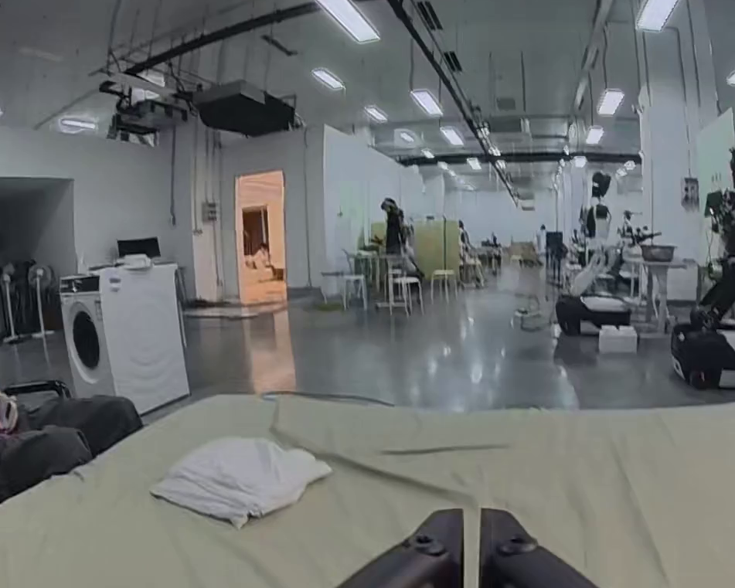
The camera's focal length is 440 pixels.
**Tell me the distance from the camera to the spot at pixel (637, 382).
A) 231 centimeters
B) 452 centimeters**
A

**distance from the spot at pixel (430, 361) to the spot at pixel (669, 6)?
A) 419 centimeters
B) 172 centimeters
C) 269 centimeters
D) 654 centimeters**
A

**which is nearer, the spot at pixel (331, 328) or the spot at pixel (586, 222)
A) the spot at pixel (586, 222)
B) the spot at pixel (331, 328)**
A

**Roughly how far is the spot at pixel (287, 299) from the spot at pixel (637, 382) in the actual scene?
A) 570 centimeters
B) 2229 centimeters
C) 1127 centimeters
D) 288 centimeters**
A

